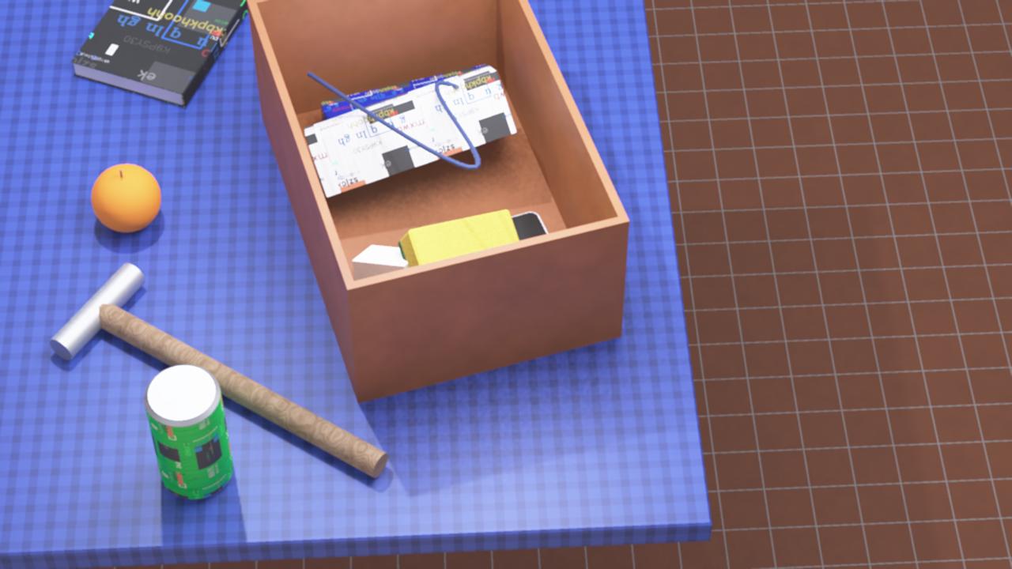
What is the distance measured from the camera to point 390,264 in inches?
80.20

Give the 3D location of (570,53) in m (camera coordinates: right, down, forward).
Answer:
(0.068, -0.246, 2.291)

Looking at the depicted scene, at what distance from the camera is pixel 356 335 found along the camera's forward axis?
1925 mm

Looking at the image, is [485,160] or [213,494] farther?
[485,160]

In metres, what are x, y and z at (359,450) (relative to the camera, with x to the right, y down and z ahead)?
(-0.132, 0.149, 1.942)

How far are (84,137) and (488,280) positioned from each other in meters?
0.530

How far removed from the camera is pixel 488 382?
2.020 metres

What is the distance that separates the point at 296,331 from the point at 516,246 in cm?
27.2

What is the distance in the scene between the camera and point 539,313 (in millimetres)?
1985

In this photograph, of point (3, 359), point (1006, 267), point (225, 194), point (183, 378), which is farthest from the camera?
point (1006, 267)

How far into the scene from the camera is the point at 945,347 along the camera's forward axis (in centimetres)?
294.4

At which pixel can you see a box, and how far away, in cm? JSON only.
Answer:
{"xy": [419, 115], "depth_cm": 209.3}

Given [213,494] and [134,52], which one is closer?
[213,494]

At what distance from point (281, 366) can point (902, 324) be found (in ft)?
3.955

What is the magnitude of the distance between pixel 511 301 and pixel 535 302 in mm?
26

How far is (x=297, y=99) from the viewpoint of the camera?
7.267 feet

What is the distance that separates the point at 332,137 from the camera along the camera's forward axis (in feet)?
6.848

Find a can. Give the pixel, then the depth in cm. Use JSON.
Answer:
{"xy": [189, 431], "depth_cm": 185.3}

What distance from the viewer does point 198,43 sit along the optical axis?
2270 millimetres
